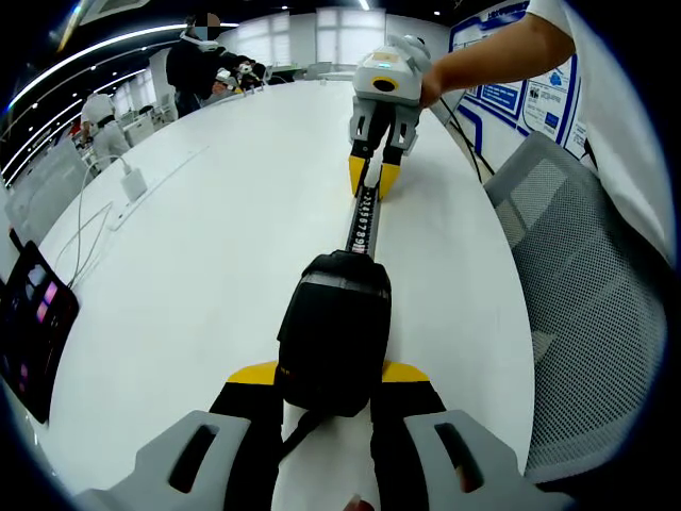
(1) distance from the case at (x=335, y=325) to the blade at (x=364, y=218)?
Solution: Approx. 17.2 cm
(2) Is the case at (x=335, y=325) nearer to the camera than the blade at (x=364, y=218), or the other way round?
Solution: The case
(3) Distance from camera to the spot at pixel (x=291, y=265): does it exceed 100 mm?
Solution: Yes
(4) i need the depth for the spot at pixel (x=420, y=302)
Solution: Approx. 17.8 cm
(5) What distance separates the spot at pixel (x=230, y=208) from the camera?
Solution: Approx. 25.7 cm
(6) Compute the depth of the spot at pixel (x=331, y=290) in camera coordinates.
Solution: Approx. 8.3 cm
